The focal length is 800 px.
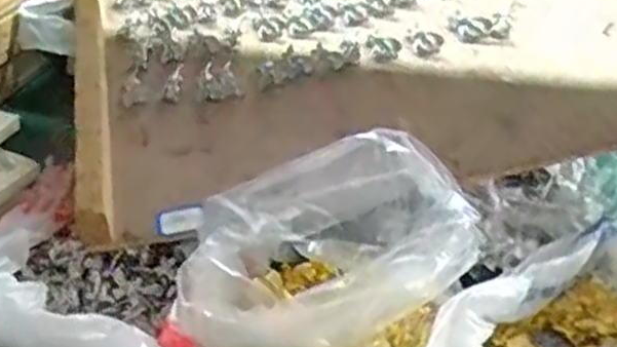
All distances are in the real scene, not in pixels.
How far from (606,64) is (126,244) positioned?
30.6 cm

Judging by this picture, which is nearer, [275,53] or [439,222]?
[439,222]

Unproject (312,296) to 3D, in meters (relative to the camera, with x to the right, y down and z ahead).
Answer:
(0.001, 0.052, 0.349)

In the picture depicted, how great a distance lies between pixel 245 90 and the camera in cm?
51.8

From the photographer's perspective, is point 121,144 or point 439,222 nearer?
point 439,222

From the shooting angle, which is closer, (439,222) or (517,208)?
(439,222)

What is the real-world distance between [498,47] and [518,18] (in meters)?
0.03

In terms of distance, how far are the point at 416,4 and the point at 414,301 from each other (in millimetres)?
269

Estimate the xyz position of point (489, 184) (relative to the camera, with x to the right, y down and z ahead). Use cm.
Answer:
(10.0, 0.6, 47.5)

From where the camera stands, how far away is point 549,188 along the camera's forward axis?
19.72 inches

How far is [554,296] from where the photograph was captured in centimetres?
43.4

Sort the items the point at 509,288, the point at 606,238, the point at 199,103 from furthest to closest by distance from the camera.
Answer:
the point at 199,103, the point at 606,238, the point at 509,288

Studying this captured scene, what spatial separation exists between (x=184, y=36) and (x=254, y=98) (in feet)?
0.28

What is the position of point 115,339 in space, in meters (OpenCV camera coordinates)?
(-0.091, 0.078, 0.370)

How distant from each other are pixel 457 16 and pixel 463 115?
93mm

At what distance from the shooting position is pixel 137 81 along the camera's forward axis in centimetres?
53.1

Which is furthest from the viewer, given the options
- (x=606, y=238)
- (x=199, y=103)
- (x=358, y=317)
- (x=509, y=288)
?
(x=199, y=103)

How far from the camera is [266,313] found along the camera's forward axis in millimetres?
343

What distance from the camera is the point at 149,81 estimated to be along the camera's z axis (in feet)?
1.74

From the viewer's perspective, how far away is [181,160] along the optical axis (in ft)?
1.59

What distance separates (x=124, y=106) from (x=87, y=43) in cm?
5.8

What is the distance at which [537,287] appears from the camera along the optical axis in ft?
1.39

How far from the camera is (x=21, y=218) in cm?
43.8
